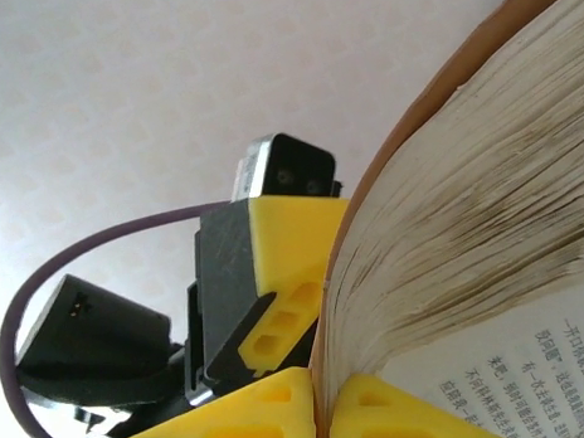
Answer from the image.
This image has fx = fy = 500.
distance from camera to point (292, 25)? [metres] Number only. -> 0.667
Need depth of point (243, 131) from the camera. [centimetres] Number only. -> 67.9
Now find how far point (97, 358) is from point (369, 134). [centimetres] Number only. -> 54.9
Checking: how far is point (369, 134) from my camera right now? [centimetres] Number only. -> 70.8
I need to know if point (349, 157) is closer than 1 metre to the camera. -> Yes.
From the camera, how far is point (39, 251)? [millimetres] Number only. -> 666
